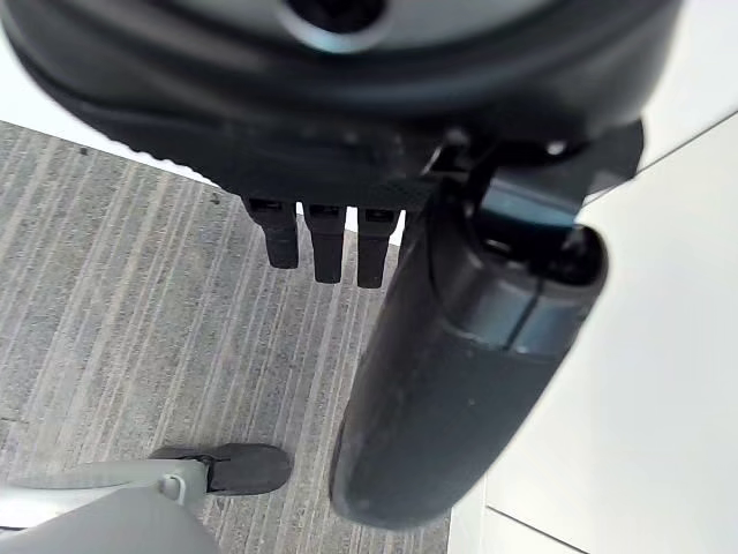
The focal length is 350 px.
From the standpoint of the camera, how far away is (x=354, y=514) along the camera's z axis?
0.286ft

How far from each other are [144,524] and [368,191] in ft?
0.74

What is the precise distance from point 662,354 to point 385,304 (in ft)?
1.25

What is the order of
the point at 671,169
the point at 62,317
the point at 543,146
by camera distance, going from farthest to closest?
the point at 62,317
the point at 671,169
the point at 543,146

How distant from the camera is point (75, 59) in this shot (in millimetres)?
45

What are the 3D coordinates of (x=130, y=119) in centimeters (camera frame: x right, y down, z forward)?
(-3.7, -2.5, 5.2)

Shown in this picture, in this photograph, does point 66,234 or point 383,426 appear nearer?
point 383,426

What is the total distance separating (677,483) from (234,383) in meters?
0.55

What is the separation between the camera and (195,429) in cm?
52.6

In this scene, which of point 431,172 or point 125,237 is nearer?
point 431,172

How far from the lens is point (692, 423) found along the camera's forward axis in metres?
0.29

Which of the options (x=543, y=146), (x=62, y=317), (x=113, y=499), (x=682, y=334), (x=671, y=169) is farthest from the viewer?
(x=62, y=317)

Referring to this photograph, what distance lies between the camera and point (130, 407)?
1.672 ft

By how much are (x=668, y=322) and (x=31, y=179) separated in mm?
865

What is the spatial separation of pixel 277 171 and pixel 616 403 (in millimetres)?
428

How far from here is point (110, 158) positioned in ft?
1.90

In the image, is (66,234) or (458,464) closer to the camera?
(458,464)

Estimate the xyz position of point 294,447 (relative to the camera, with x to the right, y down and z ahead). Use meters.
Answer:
(-0.143, 0.251, 0.558)

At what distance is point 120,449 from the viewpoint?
496mm

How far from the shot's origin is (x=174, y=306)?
0.56 m

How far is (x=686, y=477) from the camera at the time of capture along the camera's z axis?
0.29 meters

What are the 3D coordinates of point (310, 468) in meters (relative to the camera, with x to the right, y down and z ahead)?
(-0.117, 0.284, 0.557)

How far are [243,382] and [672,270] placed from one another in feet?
1.89
